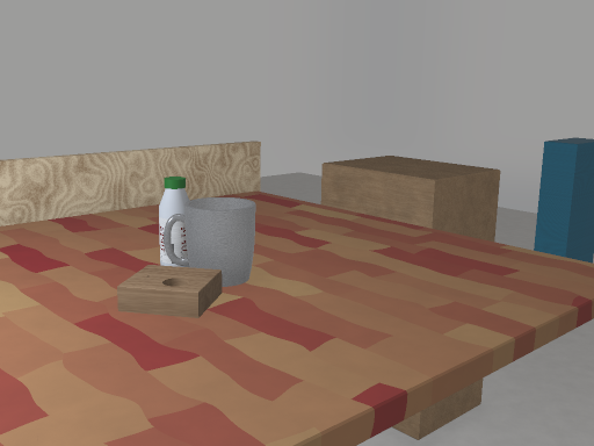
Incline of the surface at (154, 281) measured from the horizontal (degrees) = 0
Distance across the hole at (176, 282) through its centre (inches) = 1.3
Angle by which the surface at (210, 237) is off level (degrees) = 88
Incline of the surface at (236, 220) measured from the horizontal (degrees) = 90
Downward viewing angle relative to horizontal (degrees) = 13
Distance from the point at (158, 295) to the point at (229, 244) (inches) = 5.2
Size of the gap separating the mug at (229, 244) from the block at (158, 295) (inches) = 0.7
